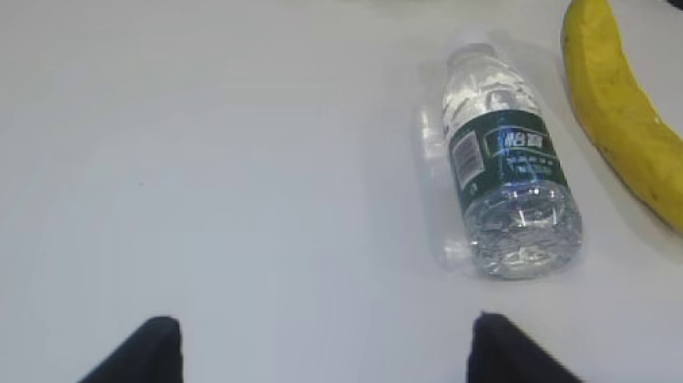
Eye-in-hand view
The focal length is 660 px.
Q1. For a viewer looking at a mirror reflection of this photo, which item sits on the right-hand side, the banana or the bottle located at 523,220?
A1. the bottle

Q2. Would the claim 'the banana sits to the left of the bottle located at 523,220 from the camera's view' be a mistake?
A2. yes

